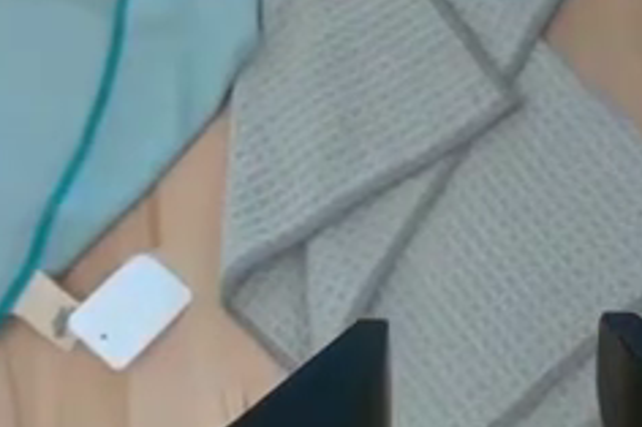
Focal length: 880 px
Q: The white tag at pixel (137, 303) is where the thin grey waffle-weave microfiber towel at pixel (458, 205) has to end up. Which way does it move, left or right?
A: Left.
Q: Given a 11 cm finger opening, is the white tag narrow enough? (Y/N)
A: Y.
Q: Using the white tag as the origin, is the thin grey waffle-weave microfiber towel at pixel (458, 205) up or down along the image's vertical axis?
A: Up.
